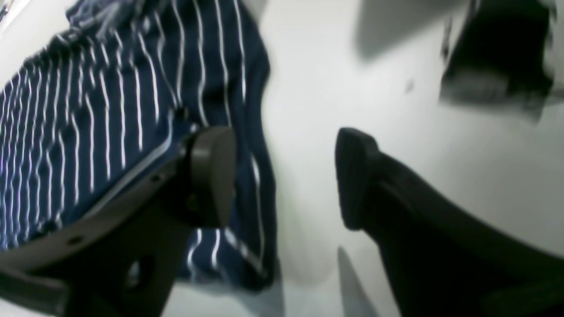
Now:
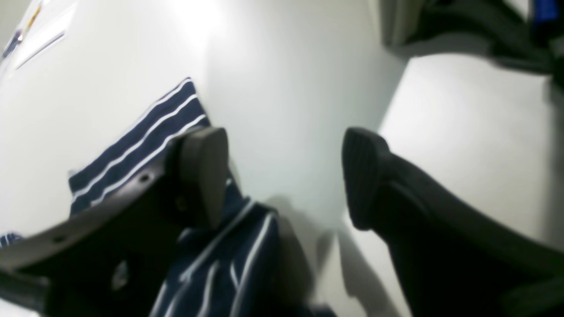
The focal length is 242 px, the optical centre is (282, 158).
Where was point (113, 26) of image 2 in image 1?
out of view
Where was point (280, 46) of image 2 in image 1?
out of view
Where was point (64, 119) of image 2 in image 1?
[30, 36]
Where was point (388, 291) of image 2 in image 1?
[272, 65]
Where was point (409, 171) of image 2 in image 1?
on the gripper
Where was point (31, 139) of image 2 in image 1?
[3, 61]
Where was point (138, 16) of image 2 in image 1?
out of view
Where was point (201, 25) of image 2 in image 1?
out of view
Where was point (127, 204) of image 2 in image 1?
on the gripper
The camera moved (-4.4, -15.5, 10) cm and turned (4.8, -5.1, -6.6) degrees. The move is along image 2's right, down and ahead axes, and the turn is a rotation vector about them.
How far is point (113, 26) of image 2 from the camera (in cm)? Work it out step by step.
In image 1: out of view, so can't triangulate
Depth ≈ 37.1 cm
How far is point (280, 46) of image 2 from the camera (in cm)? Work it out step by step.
In image 1: out of view, so can't triangulate
Depth ≈ 24.1 cm
